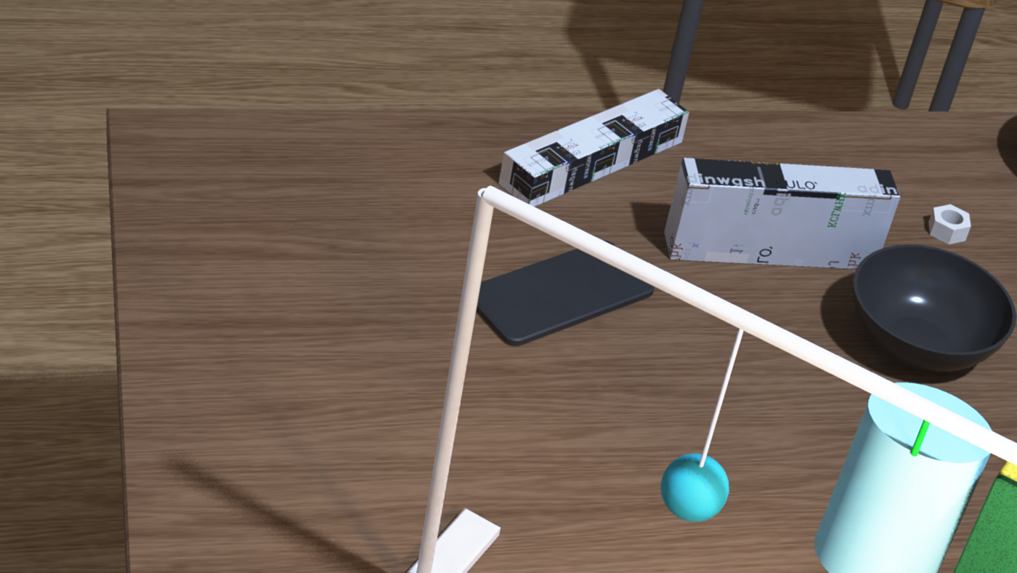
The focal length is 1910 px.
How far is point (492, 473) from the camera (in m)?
1.41
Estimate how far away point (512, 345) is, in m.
1.52
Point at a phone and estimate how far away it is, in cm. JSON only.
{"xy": [556, 295], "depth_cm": 156.0}
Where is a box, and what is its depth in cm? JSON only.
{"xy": [593, 147], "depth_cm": 167.2}
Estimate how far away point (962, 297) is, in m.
1.61
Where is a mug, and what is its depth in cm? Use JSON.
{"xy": [900, 491], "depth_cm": 103.2}
